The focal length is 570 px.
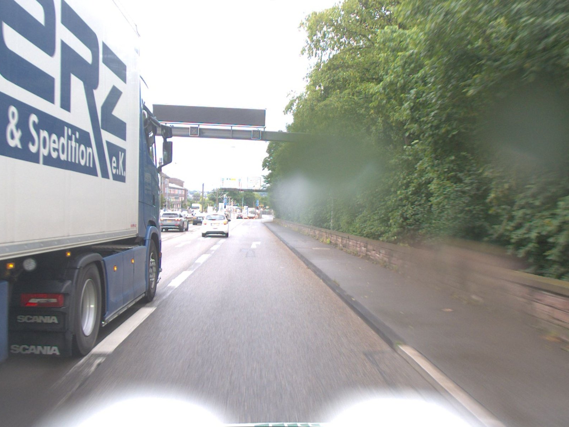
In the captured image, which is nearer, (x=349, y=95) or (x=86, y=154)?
(x=86, y=154)

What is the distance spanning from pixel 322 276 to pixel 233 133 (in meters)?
19.1

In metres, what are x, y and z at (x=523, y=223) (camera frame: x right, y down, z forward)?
(4.04, 0.15, 9.80)

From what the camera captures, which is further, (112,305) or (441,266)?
(441,266)

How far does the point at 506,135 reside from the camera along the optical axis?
1384 cm

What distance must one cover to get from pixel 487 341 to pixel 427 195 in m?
9.93

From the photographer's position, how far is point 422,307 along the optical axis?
9.18 meters

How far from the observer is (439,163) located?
517 inches

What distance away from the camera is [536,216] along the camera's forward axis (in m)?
9.25

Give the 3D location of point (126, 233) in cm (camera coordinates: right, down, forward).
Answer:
(-205, 25, 740)

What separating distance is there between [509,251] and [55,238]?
10.2 m

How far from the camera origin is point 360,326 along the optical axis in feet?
26.4

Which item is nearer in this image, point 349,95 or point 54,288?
point 54,288

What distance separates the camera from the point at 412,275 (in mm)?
13465

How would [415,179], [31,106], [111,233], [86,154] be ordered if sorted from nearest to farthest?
[31,106] < [86,154] < [111,233] < [415,179]

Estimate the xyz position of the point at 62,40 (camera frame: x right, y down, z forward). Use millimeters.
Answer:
(-1958, -1455, 4997)

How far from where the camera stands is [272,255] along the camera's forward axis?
21.2 meters

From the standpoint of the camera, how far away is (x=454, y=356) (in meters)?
6.13

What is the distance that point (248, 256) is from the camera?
20.9 m

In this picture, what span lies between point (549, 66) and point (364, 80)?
36.1 ft

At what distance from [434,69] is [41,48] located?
761 cm

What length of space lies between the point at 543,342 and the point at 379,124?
1768 centimetres

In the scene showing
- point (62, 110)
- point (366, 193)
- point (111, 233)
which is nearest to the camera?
point (62, 110)
